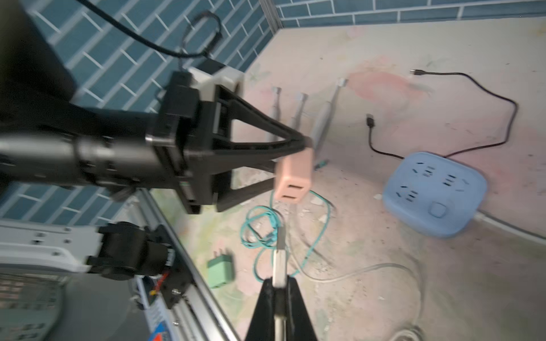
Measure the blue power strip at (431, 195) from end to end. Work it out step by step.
Actual size: about 10.4 cm
Endpoints: (414, 229), (450, 160)
Size in the image = sqrt((450 - 414)^2 + (229 - 160)^2) = 78 px
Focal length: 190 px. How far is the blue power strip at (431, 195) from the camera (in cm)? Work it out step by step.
Depth = focal length * actual size / size in the image = 190 * 10.4 / 78 = 25.3 cm
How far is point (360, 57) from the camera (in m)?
0.471
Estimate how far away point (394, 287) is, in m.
0.255
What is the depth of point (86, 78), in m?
0.456
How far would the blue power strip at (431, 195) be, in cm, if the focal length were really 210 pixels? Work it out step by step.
Depth = focal length * actual size / size in the image = 210 * 10.4 / 78 = 28.0 cm
